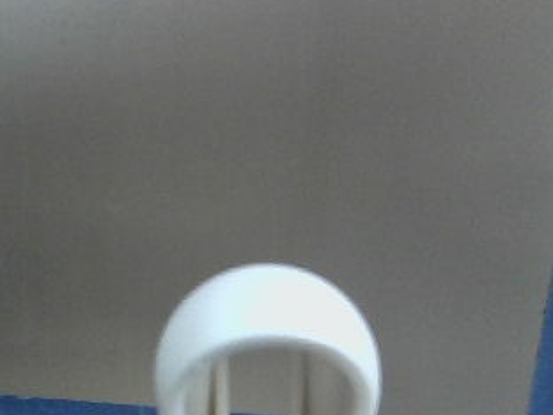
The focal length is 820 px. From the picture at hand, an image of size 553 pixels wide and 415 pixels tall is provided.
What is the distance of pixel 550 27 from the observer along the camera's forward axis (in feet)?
0.734

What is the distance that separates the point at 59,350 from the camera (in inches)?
9.49

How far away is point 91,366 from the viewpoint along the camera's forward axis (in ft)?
0.793

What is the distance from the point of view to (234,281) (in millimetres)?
124

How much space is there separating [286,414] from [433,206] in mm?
74

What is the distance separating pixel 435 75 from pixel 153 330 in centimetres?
10.6

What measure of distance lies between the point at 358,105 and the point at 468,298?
6.3cm

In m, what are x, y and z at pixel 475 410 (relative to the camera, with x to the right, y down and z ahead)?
(0.058, 0.059, 0.242)

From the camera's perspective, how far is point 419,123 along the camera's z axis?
0.228m

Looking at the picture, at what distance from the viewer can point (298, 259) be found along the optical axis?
235mm

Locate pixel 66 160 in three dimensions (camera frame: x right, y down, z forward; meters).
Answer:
(-0.060, -0.014, 0.232)

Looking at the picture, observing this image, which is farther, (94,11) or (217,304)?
(94,11)

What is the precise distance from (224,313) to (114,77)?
0.125m

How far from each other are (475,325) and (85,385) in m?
0.116

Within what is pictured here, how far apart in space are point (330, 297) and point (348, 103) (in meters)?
0.108

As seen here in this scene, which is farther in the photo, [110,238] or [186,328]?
[110,238]

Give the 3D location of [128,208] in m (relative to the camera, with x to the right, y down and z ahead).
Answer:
(-0.042, 0.000, 0.233)

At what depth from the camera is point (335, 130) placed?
0.229 m

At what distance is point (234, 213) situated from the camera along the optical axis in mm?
233

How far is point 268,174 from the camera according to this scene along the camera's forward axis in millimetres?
231

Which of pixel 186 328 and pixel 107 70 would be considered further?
pixel 107 70
